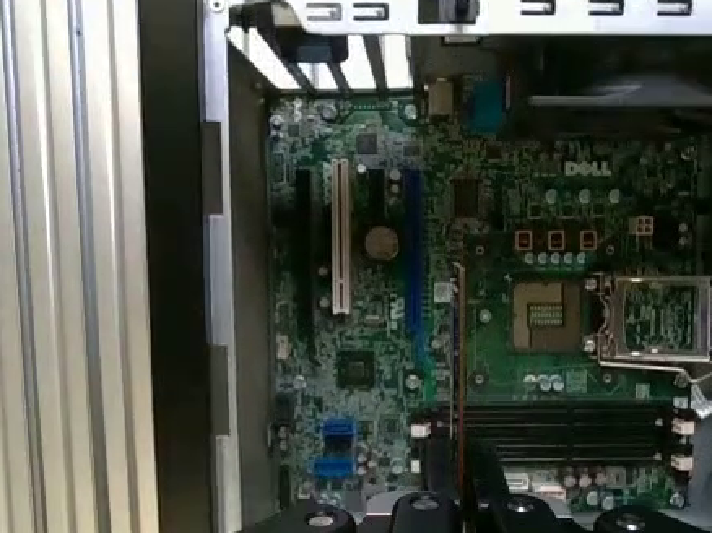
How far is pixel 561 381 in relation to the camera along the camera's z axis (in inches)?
14.33

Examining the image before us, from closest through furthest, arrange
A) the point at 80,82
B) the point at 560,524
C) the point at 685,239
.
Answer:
the point at 560,524 < the point at 685,239 < the point at 80,82

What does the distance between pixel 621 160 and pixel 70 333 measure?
1.128ft

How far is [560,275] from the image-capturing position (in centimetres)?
36.2

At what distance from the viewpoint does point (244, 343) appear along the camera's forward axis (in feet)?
1.10

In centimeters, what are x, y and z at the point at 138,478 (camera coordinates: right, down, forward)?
(-13.4, 13.2, 40.7)

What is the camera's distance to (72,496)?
41.5 cm

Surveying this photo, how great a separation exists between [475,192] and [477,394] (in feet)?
0.39

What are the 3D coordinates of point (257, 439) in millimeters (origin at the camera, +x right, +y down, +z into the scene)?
(-52, 94, 349)

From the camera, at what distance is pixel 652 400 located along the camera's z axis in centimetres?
35.9

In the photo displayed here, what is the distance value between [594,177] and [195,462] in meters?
0.26

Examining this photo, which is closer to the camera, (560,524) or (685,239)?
(560,524)

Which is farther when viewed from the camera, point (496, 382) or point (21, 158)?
point (21, 158)

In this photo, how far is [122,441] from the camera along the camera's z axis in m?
0.41

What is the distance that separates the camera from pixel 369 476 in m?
0.38

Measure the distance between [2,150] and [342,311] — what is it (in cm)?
22.7

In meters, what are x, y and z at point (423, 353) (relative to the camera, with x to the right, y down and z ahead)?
(0.040, 0.051, 0.372)

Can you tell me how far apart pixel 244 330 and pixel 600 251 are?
0.667 ft

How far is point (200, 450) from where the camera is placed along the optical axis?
0.735ft

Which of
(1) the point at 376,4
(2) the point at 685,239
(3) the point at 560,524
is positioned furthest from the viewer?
(2) the point at 685,239

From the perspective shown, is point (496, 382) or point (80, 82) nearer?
point (496, 382)

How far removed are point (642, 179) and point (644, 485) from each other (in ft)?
0.59

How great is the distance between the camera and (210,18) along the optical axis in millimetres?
220
